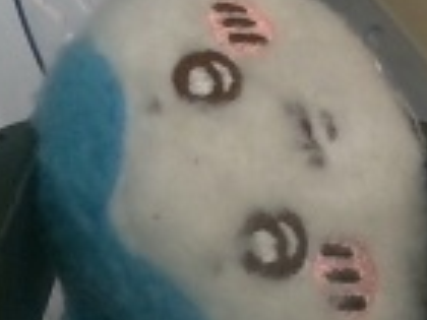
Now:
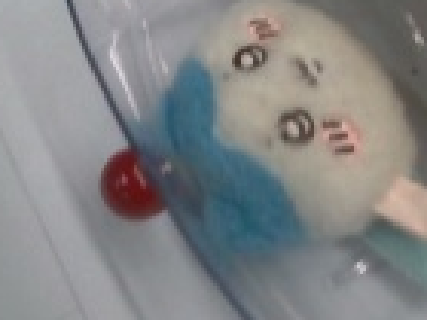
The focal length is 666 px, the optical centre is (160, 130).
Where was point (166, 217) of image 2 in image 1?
hidden
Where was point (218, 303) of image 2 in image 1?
hidden
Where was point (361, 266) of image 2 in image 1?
hidden
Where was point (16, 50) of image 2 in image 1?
out of view
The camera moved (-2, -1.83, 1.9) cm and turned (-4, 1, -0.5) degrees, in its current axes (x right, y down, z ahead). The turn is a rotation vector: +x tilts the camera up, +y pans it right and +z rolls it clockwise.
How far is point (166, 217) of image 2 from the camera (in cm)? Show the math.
Same point in image 1: hidden, so can't triangulate
Depth ≈ 18.2 cm
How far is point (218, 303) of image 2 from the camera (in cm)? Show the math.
Same point in image 1: hidden, so can't triangulate
Depth ≈ 17.2 cm
